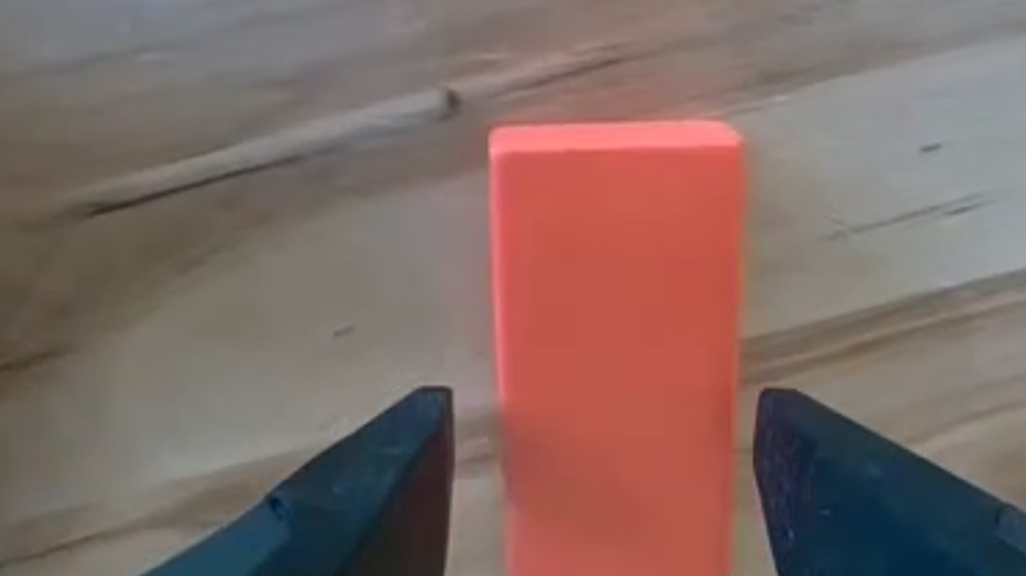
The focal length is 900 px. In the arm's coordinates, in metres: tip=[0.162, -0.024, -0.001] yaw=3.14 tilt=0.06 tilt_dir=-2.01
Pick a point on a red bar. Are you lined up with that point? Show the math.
Red bar: at (613, 351)
Spot straight below the gripper: (620, 434)
Gap right in the picture ≈ -0.001 m
Gap up in the picture ≈ 0.011 m
Picture right, in the arm's axes = (cos(yaw), sin(yaw)) = (cos(3.14), sin(3.14)) = (-1.000, 0.002)
Picture up, in the arm's axes = (-sin(yaw), cos(yaw)) = (-0.002, -1.000)
Move = gap right × picture right + gap up × picture up = -0.001 × (-1.000, 0.002) + 0.011 × (-0.002, -1.000) = (0.001, -0.011) m
Target = tip + move = (0.162, -0.024) + (0.001, -0.011) = (0.163, -0.035) m
Distance to move = √(0.001² + (-0.011)²) = 0.011 m
Lined up (within 0.02 m)? 0.011 < 0.02, so yes
